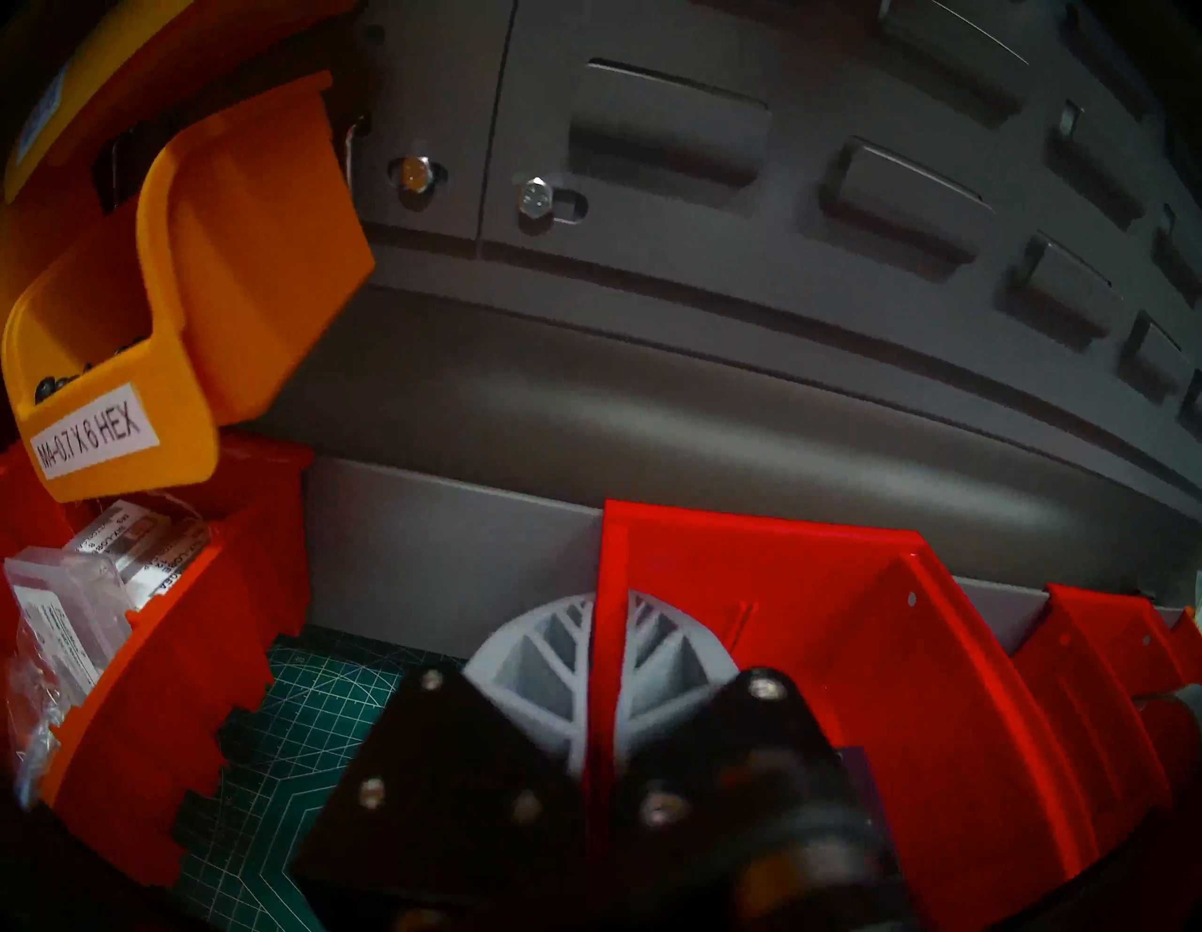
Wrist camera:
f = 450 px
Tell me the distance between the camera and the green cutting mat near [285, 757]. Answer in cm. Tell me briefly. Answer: Estimated at 18.4 centimeters.
